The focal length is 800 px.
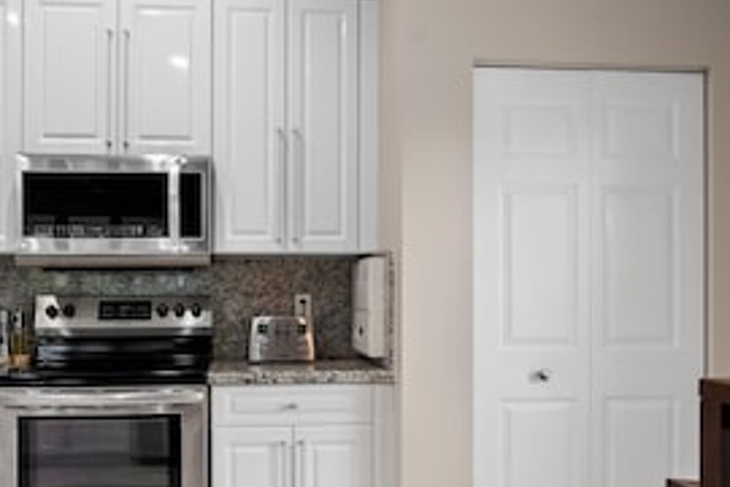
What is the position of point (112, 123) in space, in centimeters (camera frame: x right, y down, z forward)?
(-105, -48, 326)

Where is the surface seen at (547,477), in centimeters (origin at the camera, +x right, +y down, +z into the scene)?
(69, 90, 305)

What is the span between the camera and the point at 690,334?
3184 millimetres

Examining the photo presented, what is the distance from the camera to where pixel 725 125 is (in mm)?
3235

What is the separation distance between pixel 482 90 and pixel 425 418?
125 centimetres

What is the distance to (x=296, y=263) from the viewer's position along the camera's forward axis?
12.0 feet

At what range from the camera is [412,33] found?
3039mm

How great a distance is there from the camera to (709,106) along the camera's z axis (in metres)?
3.25

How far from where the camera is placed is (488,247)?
3.08 m

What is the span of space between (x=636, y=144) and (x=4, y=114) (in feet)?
8.23

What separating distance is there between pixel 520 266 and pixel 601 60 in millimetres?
832

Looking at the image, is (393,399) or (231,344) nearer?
(393,399)

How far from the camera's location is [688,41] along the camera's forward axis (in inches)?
128

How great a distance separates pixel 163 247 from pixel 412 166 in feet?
3.33

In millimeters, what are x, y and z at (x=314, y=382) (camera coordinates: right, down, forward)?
(-199, 541, 3022)

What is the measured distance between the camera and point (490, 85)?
3.12 m

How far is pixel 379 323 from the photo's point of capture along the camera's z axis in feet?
10.3

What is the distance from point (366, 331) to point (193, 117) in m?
1.13

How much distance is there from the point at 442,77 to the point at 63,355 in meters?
1.86
